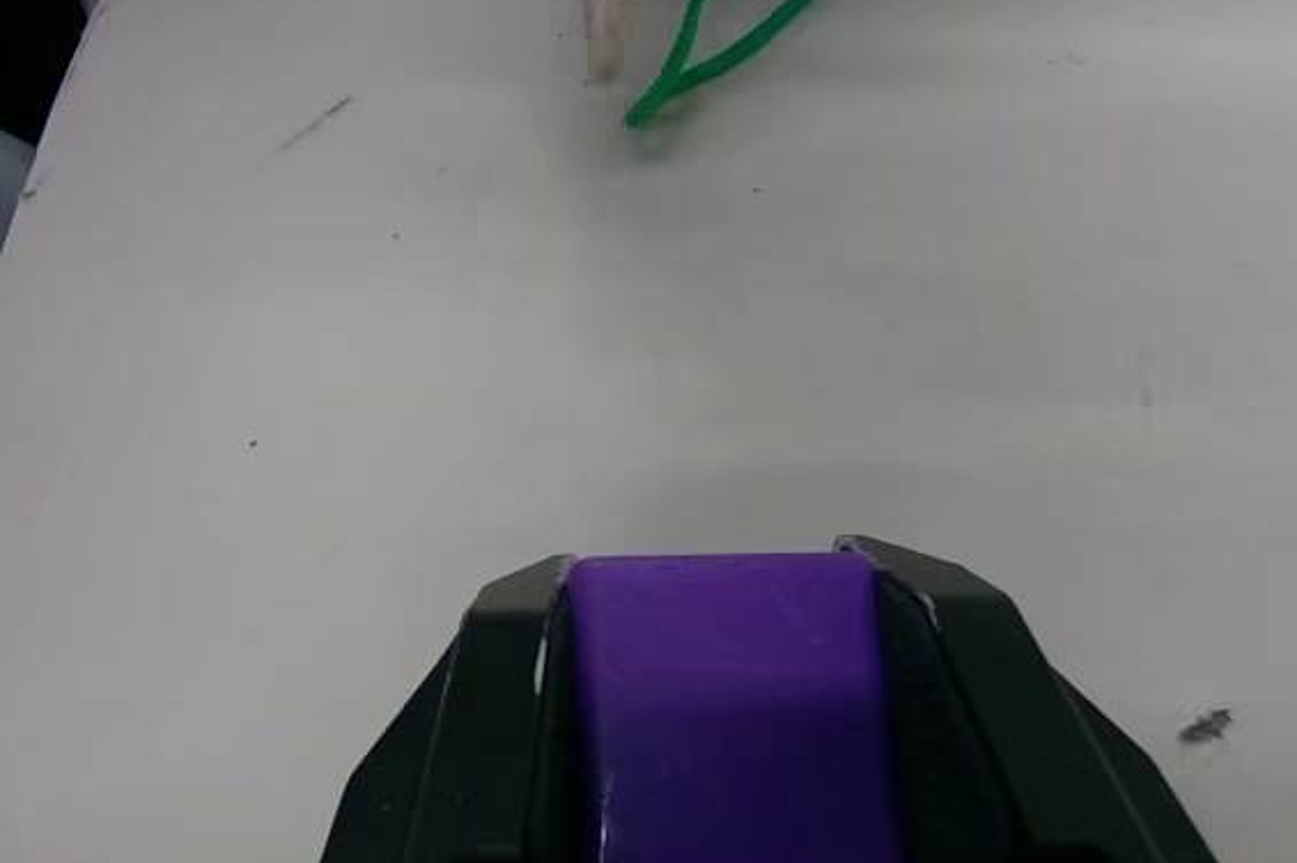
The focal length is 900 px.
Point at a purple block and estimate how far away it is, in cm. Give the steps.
Location: (728, 689)
Edge pixels: (580, 726), (885, 708)
Size in pixels = sqrt((885 - 580)^2 + (726 - 708)^2) = 306 px
Physical size: about 2.6 cm
Distance from the camera = focal length * physical size / size in pixels = 900 * 2.6 / 306 = 7.6 cm
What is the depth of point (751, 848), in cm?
7.2
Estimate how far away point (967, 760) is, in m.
0.07
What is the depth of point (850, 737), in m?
0.08
